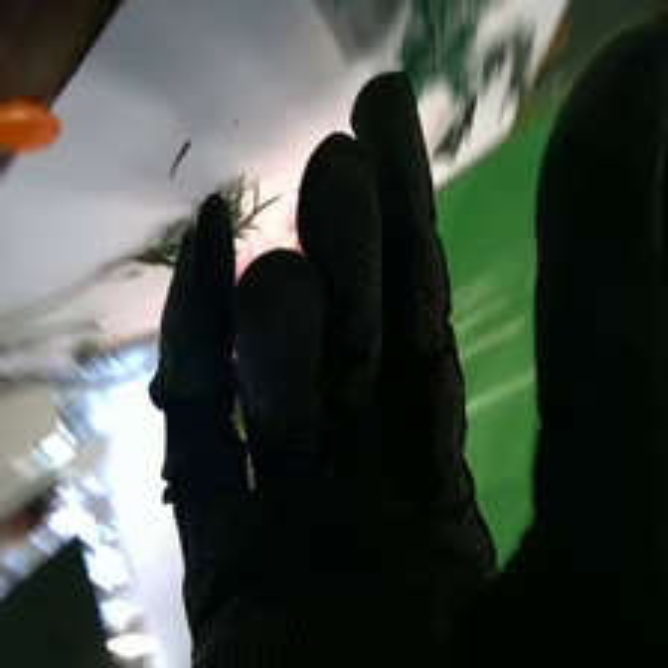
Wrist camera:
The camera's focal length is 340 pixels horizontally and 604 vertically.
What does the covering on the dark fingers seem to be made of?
Textured, knit-like fabric.
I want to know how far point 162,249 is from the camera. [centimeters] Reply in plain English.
About 17.1 centimetres from the camera.
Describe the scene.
A dark, textured gripper shaped like a gloved hand fills much of the view. Behind it is a pale surface with some thin green plant sprigs, next to a bright green area. The picture is blurry, with a strong glare at the lower left and a rounded orange object at the left edge.
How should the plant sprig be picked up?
Gently, by the stem.
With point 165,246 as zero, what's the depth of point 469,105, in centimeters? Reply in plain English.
It's 4.4 centimetres farther away.
